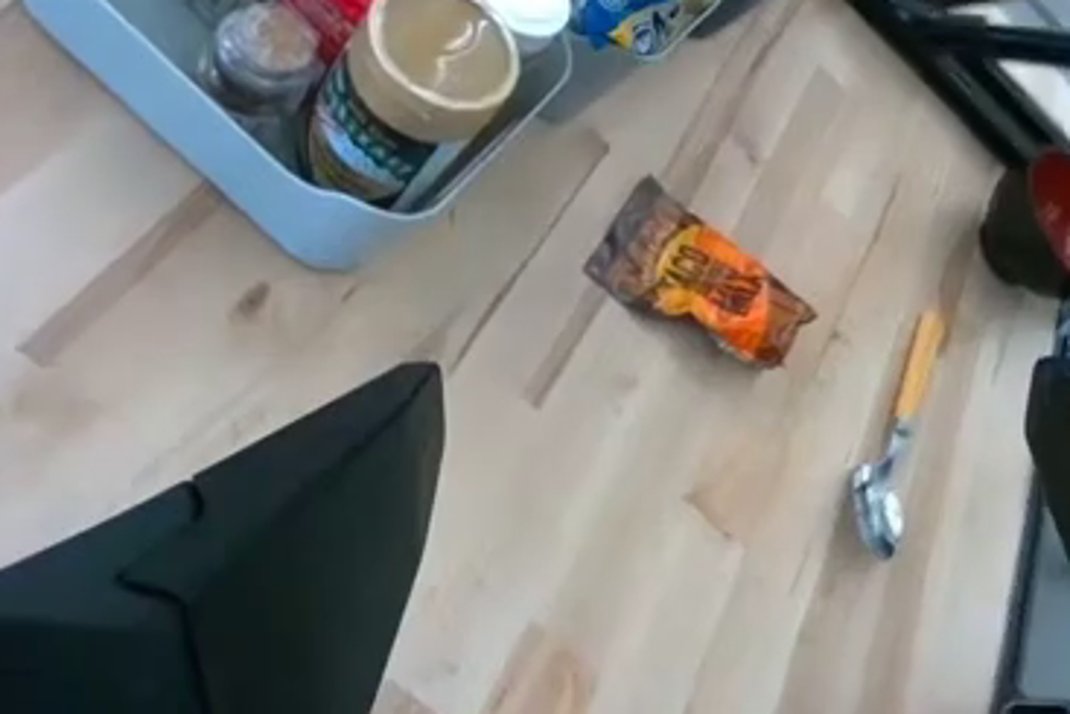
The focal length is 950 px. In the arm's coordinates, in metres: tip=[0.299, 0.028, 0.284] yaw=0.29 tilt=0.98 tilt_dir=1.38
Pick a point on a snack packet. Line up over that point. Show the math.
Snack packet: at (666, 263)
Where the gripper would land: (205, 615)
Gap right in the image ≈ 0.196 m
Gap up in the image ≈ 0.188 m
Image right, in the arm's axes = (cos(yaw), sin(yaw)) = (cos(0.29), sin(0.29)) = (0.958, 0.286)
Image up, in the arm's axes = (-sin(yaw), cos(yaw)) = (-0.286, 0.958)
Move = gap right × image right + gap up × image up = 0.196 × (0.958, 0.286) + 0.188 × (-0.286, 0.958) = (0.134, 0.236) m
Target = tip + move = (0.299, 0.028) + (0.134, 0.236) = (0.433, 0.264) m
Distance to move = √(0.134² + 0.236²) = 0.271 m
Lined up to begin with (within 0.02 m)? 0.271 ≥ 0.02, so no
